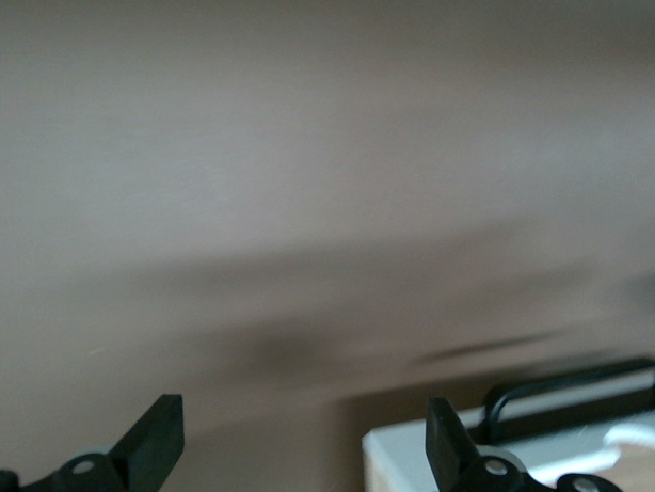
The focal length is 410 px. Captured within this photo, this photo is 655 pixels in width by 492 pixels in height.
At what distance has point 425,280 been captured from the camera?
42.5 cm

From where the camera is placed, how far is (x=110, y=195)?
0.339 meters

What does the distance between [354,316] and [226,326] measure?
0.123 m

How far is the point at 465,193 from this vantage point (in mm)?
427

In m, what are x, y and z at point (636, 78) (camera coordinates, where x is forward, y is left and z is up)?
(0.468, -0.355, 0.192)

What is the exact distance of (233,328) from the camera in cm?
37.6

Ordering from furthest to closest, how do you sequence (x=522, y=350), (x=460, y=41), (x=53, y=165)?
(x=522, y=350)
(x=460, y=41)
(x=53, y=165)

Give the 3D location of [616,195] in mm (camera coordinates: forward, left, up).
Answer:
(479, -340, 59)

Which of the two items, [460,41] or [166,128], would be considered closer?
[166,128]

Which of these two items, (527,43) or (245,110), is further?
(527,43)

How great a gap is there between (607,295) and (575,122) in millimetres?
210

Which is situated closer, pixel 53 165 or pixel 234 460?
pixel 53 165

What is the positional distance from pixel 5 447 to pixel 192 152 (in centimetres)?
28.3

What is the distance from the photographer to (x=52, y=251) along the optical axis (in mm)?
331

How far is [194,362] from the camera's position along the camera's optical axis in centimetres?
36.9

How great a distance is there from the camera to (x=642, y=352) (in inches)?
20.34

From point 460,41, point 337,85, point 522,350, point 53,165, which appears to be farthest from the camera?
point 522,350

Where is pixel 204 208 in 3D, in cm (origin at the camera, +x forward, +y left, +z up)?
(36.0, 10.7, 3.2)

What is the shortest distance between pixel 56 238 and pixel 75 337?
0.083m

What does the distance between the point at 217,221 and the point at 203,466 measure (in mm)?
227

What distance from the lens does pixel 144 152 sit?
1.127ft

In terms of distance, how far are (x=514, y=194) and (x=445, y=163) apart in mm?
90

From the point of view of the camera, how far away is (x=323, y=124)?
0.382 metres
